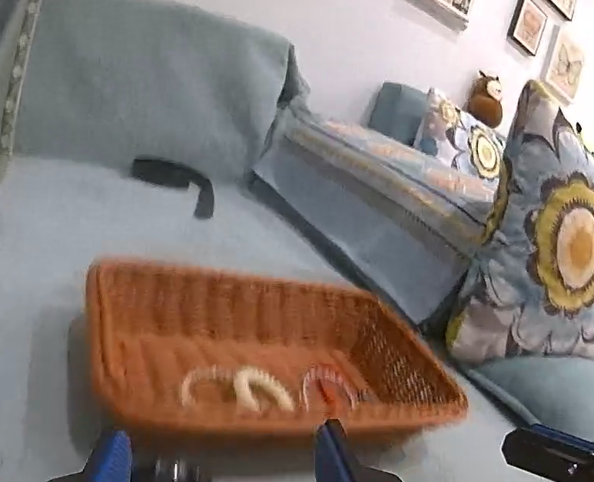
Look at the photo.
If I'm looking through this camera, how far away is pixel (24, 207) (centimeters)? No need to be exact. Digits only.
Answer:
62
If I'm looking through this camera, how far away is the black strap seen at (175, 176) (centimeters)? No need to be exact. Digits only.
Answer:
105
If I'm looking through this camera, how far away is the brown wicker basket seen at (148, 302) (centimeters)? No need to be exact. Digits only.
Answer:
39
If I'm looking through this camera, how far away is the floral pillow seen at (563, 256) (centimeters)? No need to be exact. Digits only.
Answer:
54
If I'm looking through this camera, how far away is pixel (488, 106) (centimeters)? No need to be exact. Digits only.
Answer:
170
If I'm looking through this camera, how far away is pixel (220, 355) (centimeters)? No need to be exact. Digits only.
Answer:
39
